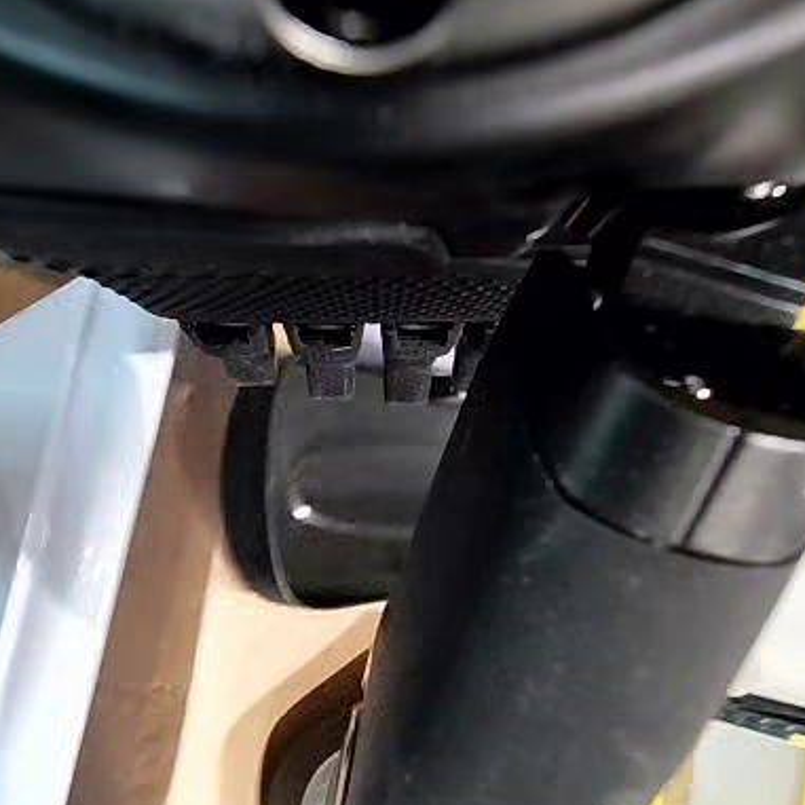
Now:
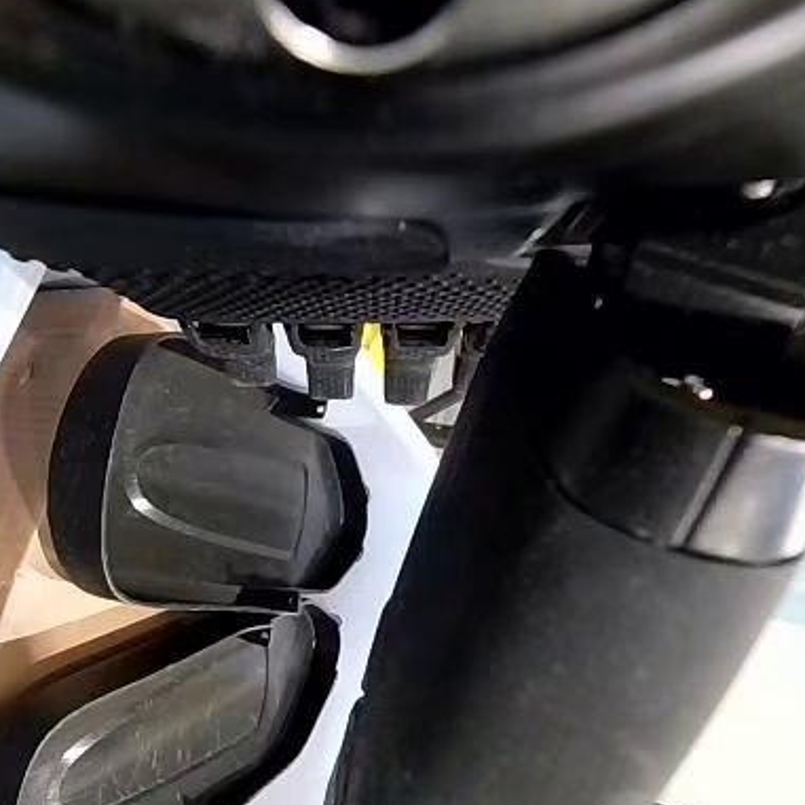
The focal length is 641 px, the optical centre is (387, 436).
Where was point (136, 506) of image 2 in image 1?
[298, 515]
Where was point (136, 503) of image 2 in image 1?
[297, 513]
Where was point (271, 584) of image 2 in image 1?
hidden
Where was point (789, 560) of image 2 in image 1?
on the gripper
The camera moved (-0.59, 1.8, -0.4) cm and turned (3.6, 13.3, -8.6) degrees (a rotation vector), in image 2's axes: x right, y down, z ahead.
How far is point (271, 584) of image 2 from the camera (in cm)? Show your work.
Same point in image 1: hidden, so can't triangulate
Depth ≈ 41.3 cm
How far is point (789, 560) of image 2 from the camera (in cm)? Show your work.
Same point in image 1: it moves with the camera, so can't triangulate
Depth ≈ 6.3 cm
